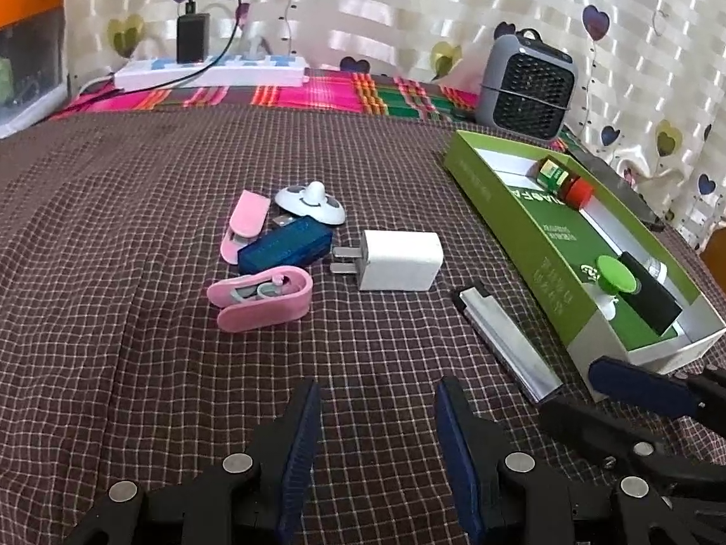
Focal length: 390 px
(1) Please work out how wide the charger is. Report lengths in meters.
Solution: ~0.031 m.
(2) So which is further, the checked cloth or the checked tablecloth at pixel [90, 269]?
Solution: The checked tablecloth.
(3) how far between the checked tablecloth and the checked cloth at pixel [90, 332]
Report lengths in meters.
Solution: ~0.047 m.
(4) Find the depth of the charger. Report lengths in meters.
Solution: ~0.189 m.
